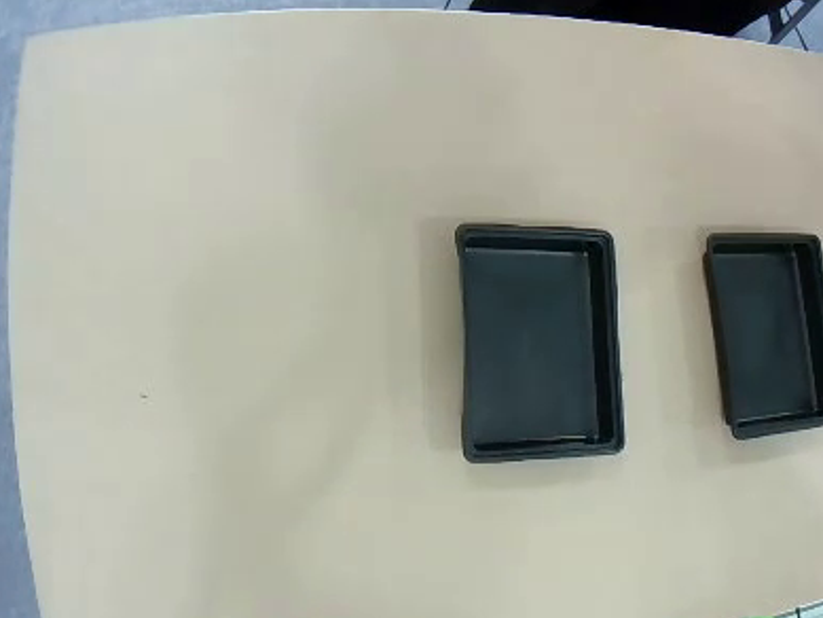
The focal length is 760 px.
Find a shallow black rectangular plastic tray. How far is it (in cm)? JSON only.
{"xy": [538, 284], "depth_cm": 64.4}
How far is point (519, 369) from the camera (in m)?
0.636
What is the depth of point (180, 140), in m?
0.548
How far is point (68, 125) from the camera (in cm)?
51.6
